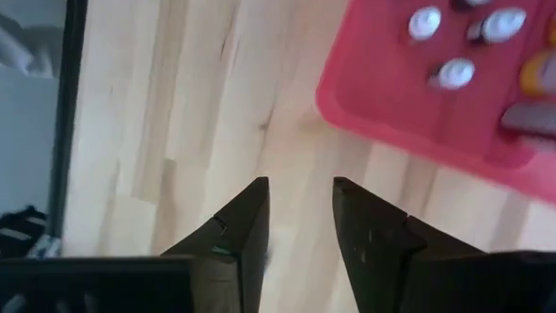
Question: I'd like to know the vertical offset, gripper frame, from my fingers' line to the small bottle at (x=496, y=29). Use mm. A rough figure will do. Write numbers in words.
Answer: up: fifty-five millimetres

Question: In gripper-forward terms, how far away is the small bottle at (x=496, y=29) from the tips in mm? A rough figure will do. Write numbers in words.
Answer: one hundred thirteen millimetres

Question: Compute the lateral displacement of the small bottle at (x=496, y=29) from the center of the fingertips. Use mm. A rough figure will do. Write numbers in words.
Answer: right: one hundred thirty millimetres

